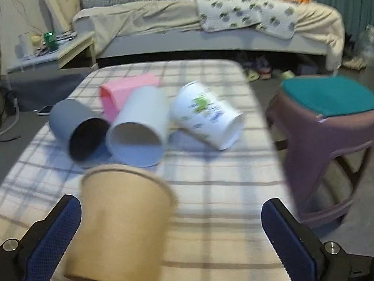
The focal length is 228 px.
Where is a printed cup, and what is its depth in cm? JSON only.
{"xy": [209, 120], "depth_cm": 27.6}
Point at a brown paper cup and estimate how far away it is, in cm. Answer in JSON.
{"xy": [122, 226], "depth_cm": 13.9}
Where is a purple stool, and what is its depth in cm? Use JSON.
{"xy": [328, 136], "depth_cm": 41.6}
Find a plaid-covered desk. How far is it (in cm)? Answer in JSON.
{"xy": [219, 191], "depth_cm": 24.6}
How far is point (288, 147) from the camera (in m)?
0.505
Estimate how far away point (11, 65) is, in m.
1.025
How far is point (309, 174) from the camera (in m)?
0.472
